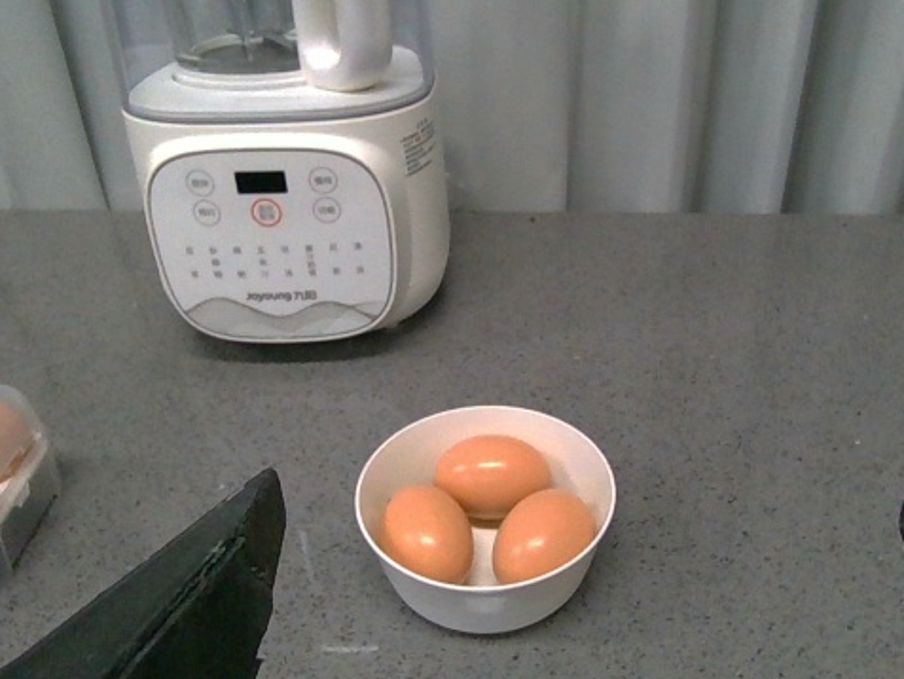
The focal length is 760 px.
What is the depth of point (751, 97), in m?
0.703
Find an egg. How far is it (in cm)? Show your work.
Pixel: (488, 471)
Endpoints: (455, 496), (531, 445)
Span in pixels = √((531 - 455)² + (496 - 445)²) = 92 px
True span ≈ 4.5 cm
Distance = focal length · true span / span in pixels = 760 · 4.5 / 92 = 37.2 cm
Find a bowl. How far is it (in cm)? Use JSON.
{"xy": [480, 605], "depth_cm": 31.5}
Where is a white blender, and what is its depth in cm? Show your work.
Pixel: (277, 78)
Endpoints: (123, 110), (429, 66)
Span in pixels = √((429 - 123)² + (110 - 66)²) = 309 px
True span ≈ 19.1 cm
Distance = focal length · true span / span in pixels = 760 · 19.1 / 309 = 47.0 cm
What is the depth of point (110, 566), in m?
0.370
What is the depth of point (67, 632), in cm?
7.0
